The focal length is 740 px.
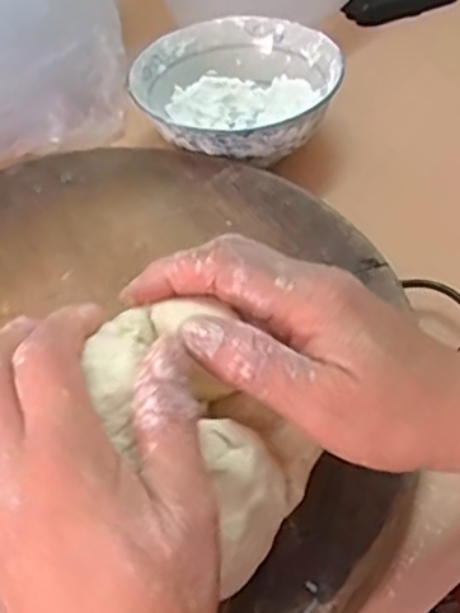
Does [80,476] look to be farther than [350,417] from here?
No

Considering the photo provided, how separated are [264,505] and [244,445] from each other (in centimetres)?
2.4

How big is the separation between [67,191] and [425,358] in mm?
299

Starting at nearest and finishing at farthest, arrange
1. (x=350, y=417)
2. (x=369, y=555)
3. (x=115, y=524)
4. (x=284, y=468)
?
(x=115, y=524), (x=350, y=417), (x=284, y=468), (x=369, y=555)

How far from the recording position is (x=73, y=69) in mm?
563

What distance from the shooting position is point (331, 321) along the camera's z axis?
0.825ft

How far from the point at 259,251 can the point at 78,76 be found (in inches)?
13.43

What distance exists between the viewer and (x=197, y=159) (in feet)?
1.626

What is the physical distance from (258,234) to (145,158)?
0.106m

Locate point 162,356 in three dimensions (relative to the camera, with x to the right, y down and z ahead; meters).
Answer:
(-0.021, 0.016, 0.239)

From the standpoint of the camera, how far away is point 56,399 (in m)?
0.227

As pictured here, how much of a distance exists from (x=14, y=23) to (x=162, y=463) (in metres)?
0.411

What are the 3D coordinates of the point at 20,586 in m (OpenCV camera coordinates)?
(-0.061, 0.082, 0.221)

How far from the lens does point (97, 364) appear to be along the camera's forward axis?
24.4cm

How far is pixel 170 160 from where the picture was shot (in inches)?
19.55

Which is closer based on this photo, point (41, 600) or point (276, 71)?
point (41, 600)

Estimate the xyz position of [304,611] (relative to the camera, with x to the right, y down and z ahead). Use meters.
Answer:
(0.030, 0.121, 0.291)

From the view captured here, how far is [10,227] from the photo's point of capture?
0.462m

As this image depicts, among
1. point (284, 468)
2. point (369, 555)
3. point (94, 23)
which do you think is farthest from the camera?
point (94, 23)

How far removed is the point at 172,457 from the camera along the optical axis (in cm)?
22.7

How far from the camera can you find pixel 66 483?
0.215 metres

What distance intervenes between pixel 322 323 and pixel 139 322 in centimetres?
6.5

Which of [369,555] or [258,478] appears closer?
[258,478]
